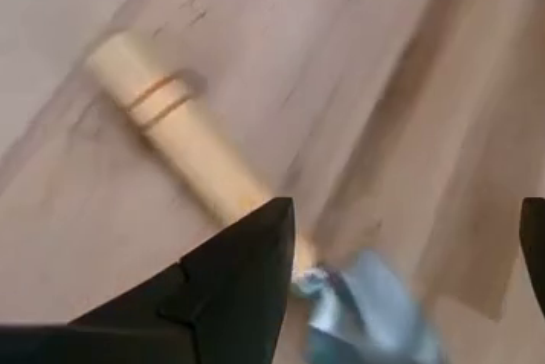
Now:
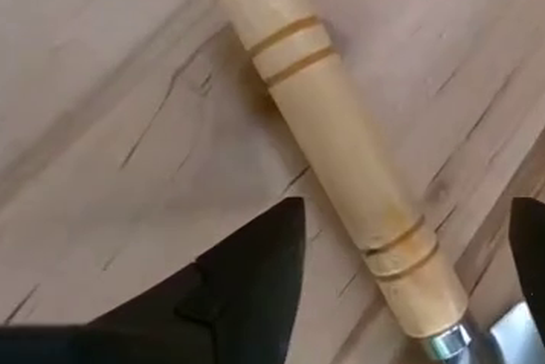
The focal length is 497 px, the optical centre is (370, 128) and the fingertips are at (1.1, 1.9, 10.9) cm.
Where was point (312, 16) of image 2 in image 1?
[167, 76]
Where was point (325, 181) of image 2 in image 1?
[200, 190]
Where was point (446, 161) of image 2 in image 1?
[296, 155]
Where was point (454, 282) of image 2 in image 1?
[309, 240]
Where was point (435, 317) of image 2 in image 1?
[296, 268]
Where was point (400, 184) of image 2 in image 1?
[260, 183]
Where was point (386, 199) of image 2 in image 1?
[245, 197]
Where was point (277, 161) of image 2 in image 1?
[163, 182]
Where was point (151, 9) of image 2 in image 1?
[42, 85]
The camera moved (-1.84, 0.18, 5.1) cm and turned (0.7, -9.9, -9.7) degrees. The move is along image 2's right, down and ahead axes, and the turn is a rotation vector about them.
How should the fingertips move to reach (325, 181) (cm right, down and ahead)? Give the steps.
Same point in image 1: (200, 190)
Lens distortion: small
Corrected for the turn = (200, 190) rotated by (-0.7, 9.9, 9.7) degrees = (283, 172)
Disparity in x = 283 - 325 = -42 px
Pixels from centre = 283 - 370 = -87 px
Depth = (focal length × move right - pixels from centre × move ahead) / disparity = (497 × (-1.84) - (-87) × 5.1) / (-42) = (-914.48 - (-443.7)) / (-42) = -470.78 / (-42) = 11.2 cm
Right of the camera = (x - centre x) × depth / focal length = (325 - 370) × 11.2 / 497 = -1.0 cm
Down from the camera = (y - centre y) × depth / focal length = (181 - 128) × 11.2 / 497 = 1.2 cm
Offset = (right, down, depth) - fingertips = (-1.0, 1.2, 11.2) - (1.1, 1.9, 10.9) = (-2.1, -0.7, 0.3) cm
Would the fingertips close on that exact spot? maybe
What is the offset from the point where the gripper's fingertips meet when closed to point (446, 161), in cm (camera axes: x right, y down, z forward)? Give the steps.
Same point in image 1: (296, 155)
Lens distortion: small
Corrected for the turn = (296, 155) rotated by (-0.7, 9.9, 9.7) degrees = (378, 155)
Disparity in x = 378 - 446 = -68 px
Pixels from centre = 378 - 370 = 8 px
Depth = (focal length × move right - pixels from centre × move ahead) / disparity = (497 × (-1.84) - 8 × 5.1) / (-68) = (-914.48 - 40.8) / (-68) = -955.28 / (-68) = 14.0 cm
Right of the camera = (x - centre x) × depth / focal length = (446 - 370) × 14.0 / 497 = 2.1 cm
Down from the camera = (y - centre y) × depth / focal length = (161 - 128) × 14.0 / 497 = 0.9 cm
Offset = (right, down, depth) - fingertips = (2.1, 0.9, 14.0) - (1.1, 1.9, 10.9) = (1.0, -1.0, 3.1) cm
Would the fingertips close on that exact spot? no
